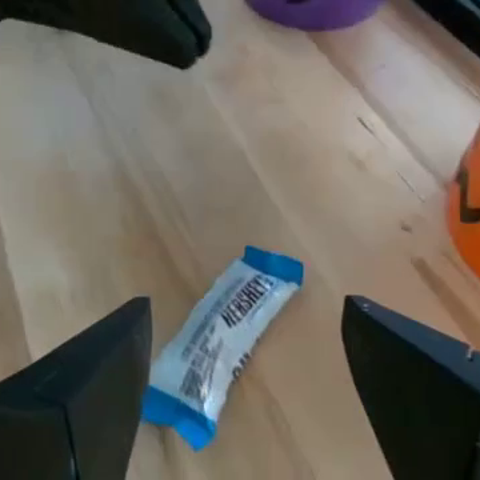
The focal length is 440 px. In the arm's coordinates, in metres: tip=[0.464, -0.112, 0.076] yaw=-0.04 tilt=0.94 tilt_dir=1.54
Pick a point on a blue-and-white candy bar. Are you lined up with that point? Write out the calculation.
Blue-and-white candy bar: pixel (224, 339)
Where the gripper would land if lowered straight down: (241, 396)
Offset right in the picture ≈ -0.007 m
Offset up in the picture ≈ 0.017 m
Picture right, in the arm's axes = (cos(yaw), sin(yaw)) = (cos(-0.04), sin(-0.04)) = (0.999, -0.040)
Picture up, in the arm's axes = (-sin(yaw), cos(yaw)) = (0.040, 0.999)
Move = offset right × picture right + offset up × picture up = -0.007 × (0.999, -0.040) + 0.017 × (0.040, 0.999) = (-0.006, 0.017) m
New position = tip + move = (0.464, -0.112) + (-0.006, 0.017) = (0.458, -0.095) m
Distance to move = √((-0.006)² + 0.017²) = 0.018 m
Lined up (within 0.02 m)? 0.018 < 0.02, so yes
